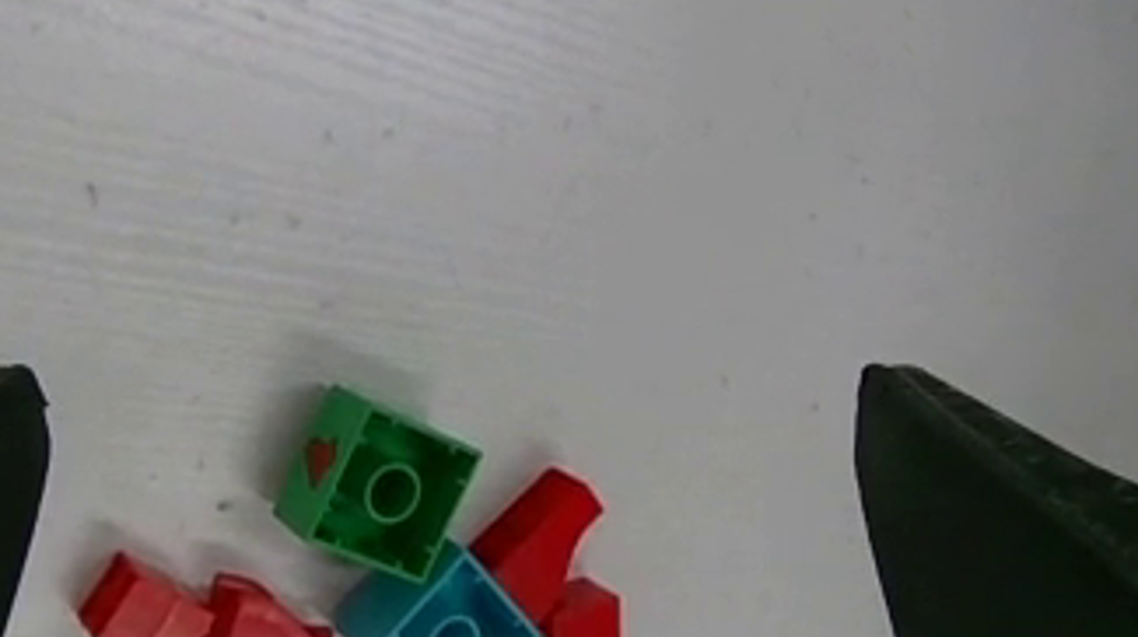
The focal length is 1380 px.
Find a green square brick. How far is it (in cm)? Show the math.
Location: (379, 481)
Opposite edges: (298, 451), (450, 522)
Size in the image = √((450 - 298)² + (522 - 451)²) = 168 px
Actual size ≈ 3.7 cm
Depth = focal length × actual size / size in the image = 1380 × 3.7 / 168 = 30.4 cm
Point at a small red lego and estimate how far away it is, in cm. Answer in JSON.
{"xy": [138, 610], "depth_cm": 27.4}
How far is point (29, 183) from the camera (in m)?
0.267
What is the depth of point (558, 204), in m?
0.329
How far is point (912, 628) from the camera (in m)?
0.131
